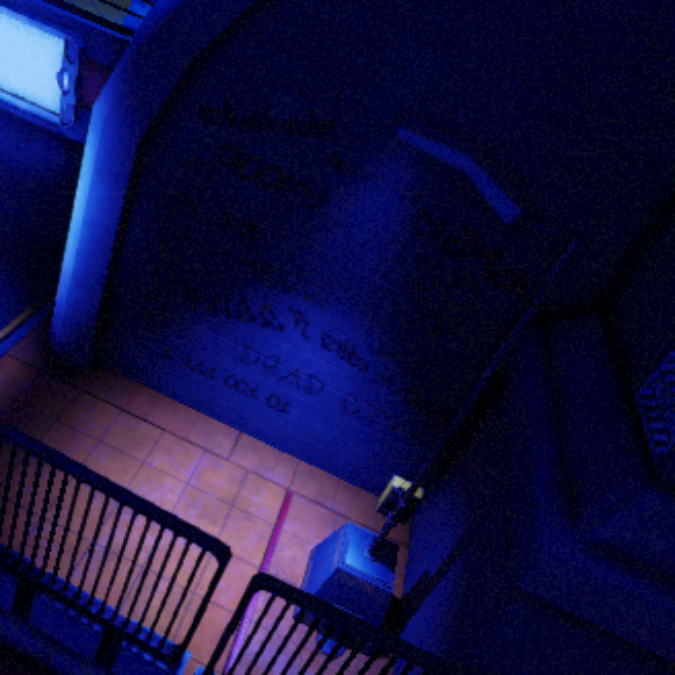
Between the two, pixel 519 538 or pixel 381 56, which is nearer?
pixel 519 538

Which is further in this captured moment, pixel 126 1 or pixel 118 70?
pixel 126 1

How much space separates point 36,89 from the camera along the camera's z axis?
9.75 metres

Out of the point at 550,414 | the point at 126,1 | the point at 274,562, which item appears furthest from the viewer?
the point at 126,1

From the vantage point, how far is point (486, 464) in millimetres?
8519

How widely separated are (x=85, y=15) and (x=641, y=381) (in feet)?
29.4

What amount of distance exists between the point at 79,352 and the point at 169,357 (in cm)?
142

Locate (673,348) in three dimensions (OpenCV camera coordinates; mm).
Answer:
(3018, 45, 6327)

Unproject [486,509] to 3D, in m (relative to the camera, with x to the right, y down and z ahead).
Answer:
(1.64, 1.86, 7.93)

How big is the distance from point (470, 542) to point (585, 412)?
215 cm

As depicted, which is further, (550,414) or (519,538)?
(550,414)

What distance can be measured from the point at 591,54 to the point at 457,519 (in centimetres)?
564

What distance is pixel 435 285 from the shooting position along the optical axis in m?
8.61

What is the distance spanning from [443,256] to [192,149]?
3505mm

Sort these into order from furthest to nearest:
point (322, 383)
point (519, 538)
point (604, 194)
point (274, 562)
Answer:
1. point (322, 383)
2. point (274, 562)
3. point (604, 194)
4. point (519, 538)

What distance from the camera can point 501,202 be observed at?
18.8 feet

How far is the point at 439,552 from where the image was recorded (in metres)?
8.91

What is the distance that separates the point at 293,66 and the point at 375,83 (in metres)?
0.99

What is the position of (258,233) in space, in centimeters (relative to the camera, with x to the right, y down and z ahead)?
(-108, -143, 869)

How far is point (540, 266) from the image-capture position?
26.9 ft

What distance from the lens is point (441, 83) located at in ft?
23.6

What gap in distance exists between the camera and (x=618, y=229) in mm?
7762

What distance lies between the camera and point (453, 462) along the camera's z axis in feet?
32.4
